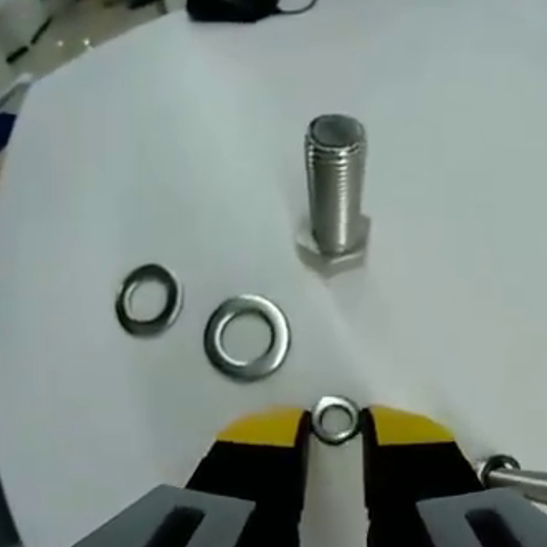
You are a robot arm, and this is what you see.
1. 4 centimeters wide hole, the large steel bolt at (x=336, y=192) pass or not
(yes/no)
yes
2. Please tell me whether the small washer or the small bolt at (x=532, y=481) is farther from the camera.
the small washer
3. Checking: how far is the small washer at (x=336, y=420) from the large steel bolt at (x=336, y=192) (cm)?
8.4 centimeters
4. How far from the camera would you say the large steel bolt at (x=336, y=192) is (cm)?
11.5 centimeters
